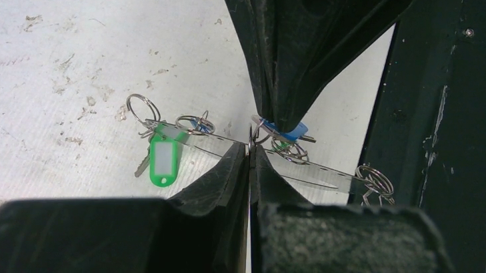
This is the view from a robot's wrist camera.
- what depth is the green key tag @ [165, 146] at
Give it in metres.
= 0.255
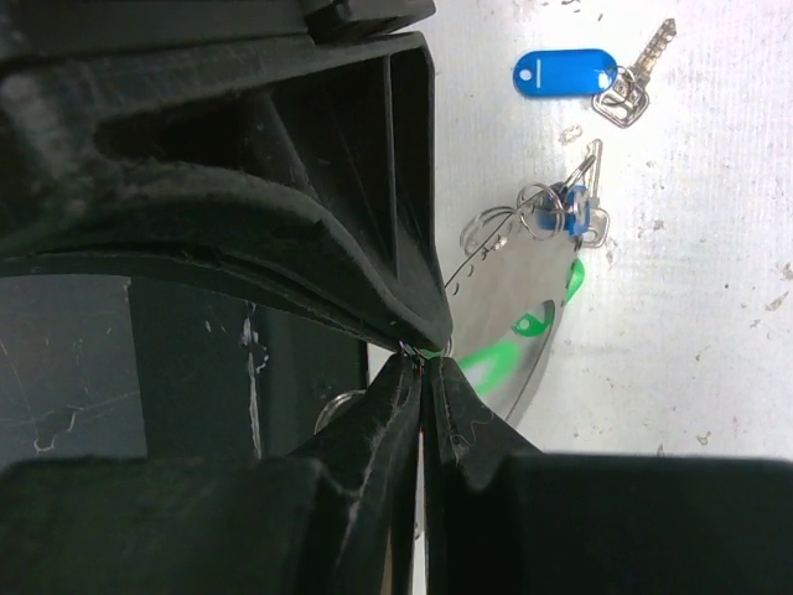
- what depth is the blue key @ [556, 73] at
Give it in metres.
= 0.259
